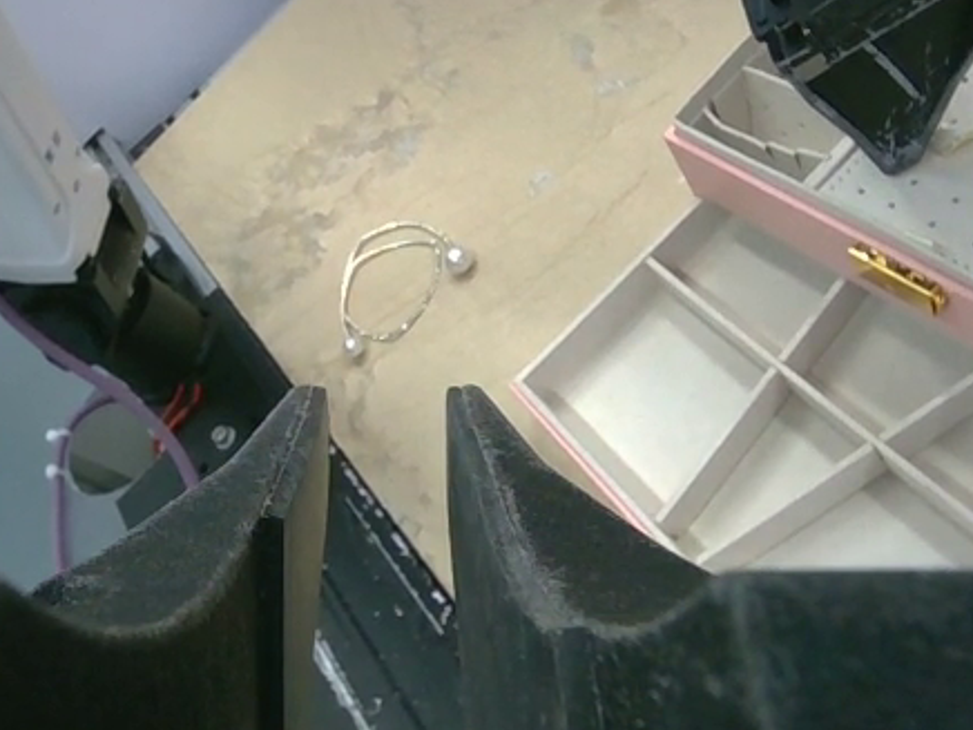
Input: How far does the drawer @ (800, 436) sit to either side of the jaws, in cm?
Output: 16.3 to the right
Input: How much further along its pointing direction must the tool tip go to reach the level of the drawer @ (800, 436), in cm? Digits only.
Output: 11.8
